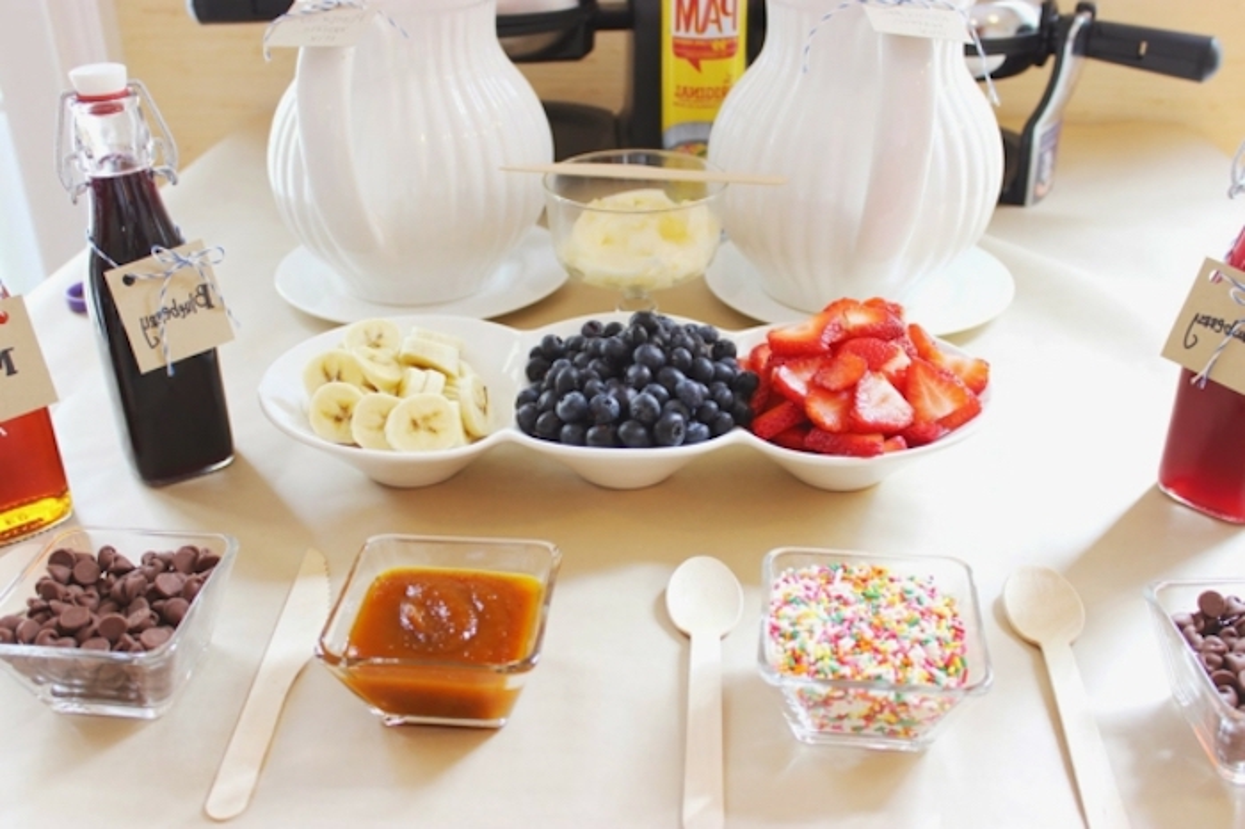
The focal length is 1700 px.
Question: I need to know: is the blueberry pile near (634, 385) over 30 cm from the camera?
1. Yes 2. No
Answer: 1.

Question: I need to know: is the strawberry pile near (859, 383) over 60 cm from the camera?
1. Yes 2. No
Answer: 1.

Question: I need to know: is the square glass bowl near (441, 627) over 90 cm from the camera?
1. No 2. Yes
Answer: 1.

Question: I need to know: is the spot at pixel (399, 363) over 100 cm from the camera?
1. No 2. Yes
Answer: 1.

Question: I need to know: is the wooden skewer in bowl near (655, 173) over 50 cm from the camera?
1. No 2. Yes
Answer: 2.

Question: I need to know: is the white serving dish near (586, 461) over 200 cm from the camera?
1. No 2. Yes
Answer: 1.

